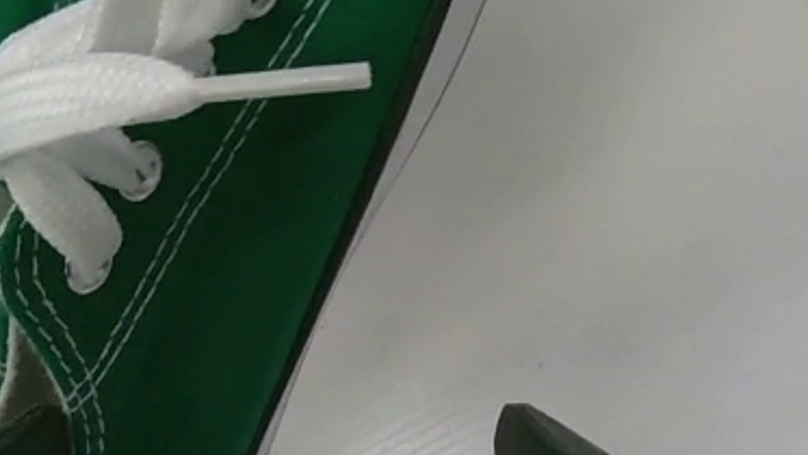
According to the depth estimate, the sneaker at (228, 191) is 142 millimetres from the camera.
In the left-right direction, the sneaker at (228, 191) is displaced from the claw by 9 millimetres to the left.
